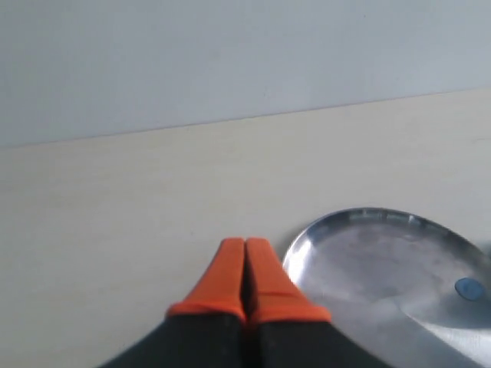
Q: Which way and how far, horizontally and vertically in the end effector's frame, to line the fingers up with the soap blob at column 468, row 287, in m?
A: Go 0.245 metres to the right and 0.200 metres down.
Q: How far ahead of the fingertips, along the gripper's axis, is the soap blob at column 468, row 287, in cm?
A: Around 24.6 centimetres forward.
